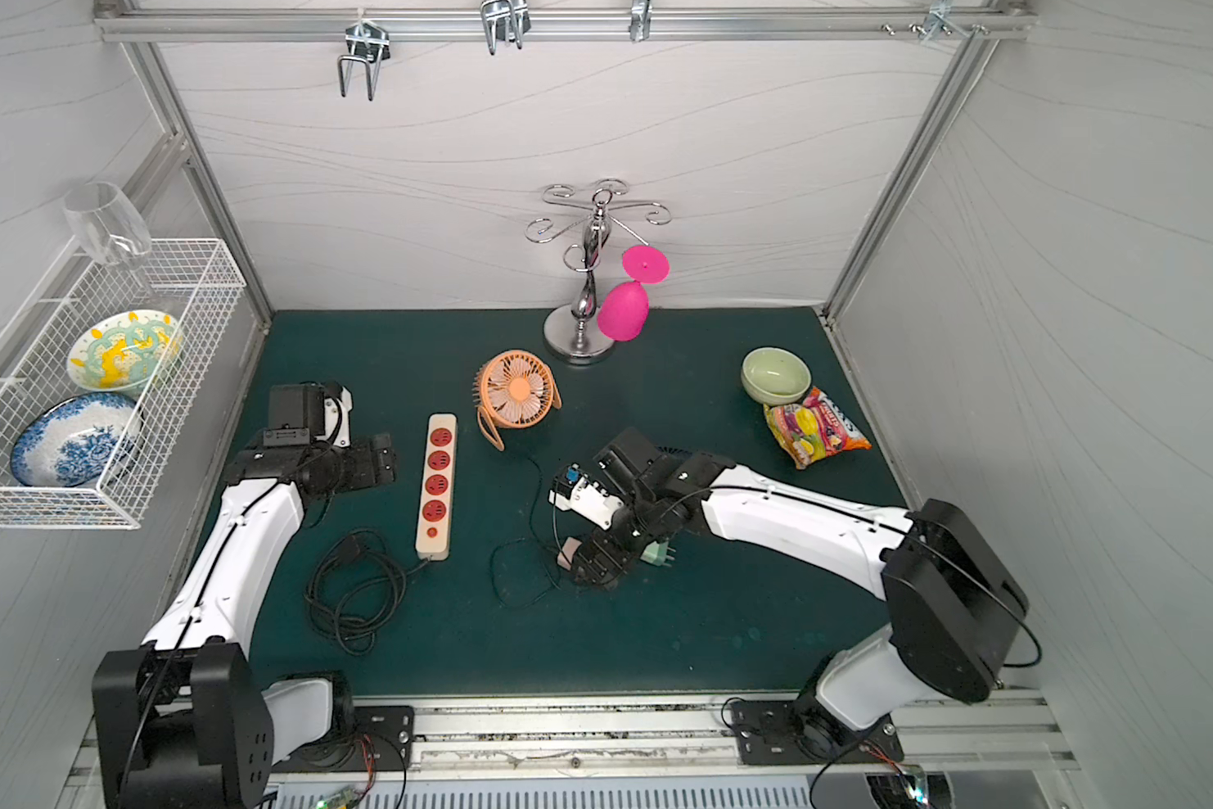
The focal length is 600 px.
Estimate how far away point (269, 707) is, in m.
0.459
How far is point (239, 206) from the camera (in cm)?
108.5
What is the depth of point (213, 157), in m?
1.001
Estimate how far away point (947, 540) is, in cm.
48.7
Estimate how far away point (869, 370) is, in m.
1.185
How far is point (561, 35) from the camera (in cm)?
81.0
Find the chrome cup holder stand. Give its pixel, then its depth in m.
(575, 334), 1.189 m
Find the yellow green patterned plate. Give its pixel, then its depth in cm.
(128, 349), 72.3 cm
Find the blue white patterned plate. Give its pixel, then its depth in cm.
(69, 441), 63.9 cm
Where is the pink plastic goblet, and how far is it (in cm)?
(623, 315), 101.7 cm
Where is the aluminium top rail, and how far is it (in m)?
(110, 24), 0.787 m
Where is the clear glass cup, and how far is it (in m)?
(97, 210), 0.648 m
